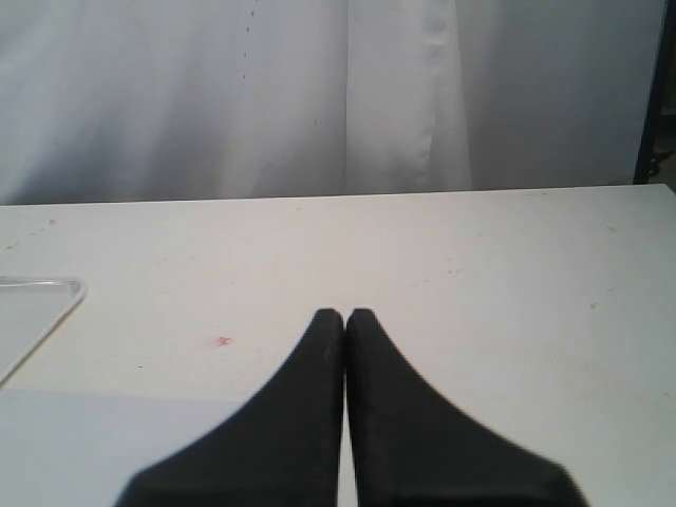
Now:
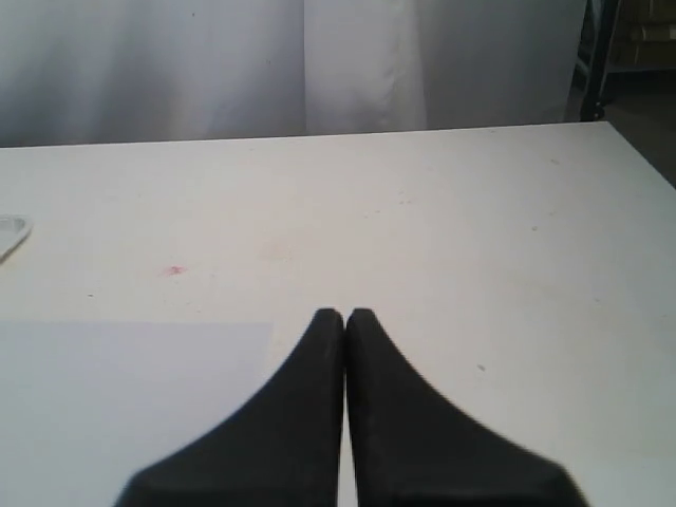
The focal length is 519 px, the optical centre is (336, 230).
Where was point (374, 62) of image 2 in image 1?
[420, 123]
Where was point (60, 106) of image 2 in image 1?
[116, 165]
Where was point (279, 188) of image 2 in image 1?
[324, 253]
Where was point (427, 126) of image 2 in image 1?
[472, 186]
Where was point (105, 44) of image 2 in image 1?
[160, 108]
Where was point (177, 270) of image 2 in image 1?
[225, 341]
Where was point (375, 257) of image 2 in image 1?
[424, 333]
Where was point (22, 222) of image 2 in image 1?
[77, 285]
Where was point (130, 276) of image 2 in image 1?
[177, 346]
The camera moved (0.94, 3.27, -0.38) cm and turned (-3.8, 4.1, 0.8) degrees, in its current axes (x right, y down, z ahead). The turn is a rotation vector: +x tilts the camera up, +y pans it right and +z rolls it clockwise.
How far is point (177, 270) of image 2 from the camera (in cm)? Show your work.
Match in image 1: (225, 341)
Lens distortion: small
With the camera's turn undone = (225, 341) rotated by (3.8, -4.1, -0.8) degrees = (188, 309)
Disparity in y = 309 - 270 = 39 px
Pixels from centre = 309 - 230 = 79 px
Depth = (focal length * move down - pixels from centre * move ahead) / disparity = (519 * 3.27 - 79 * (-0.38)) / 39 = (1697.13 - (-30.02)) / 39 = 1727.15 / 39 = 44.3 cm
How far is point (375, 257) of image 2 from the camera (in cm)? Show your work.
Match in image 1: (424, 333)
Lens distortion: small
With the camera's turn undone = (424, 333) rotated by (3.8, -4.1, -0.8) degrees = (387, 296)
Disparity in y = 296 - 257 = 39 px
Pixels from centre = 296 - 230 = 66 px
Depth = (focal length * move down - pixels from centre * move ahead) / disparity = (519 * 3.27 - 66 * (-0.38)) / 39 = (1697.13 - (-25.08)) / 39 = 1722.21 / 39 = 44.2 cm
